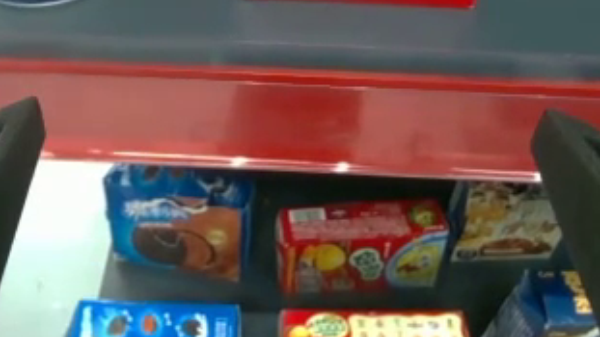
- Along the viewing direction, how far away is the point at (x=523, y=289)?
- about 19.2 inches
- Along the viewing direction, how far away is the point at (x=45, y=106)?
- about 9.5 inches
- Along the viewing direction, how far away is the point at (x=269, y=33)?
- about 9.7 inches
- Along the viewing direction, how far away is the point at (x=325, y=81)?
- about 9.5 inches
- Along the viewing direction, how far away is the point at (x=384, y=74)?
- about 9.6 inches
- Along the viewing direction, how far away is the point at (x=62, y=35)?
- about 9.5 inches
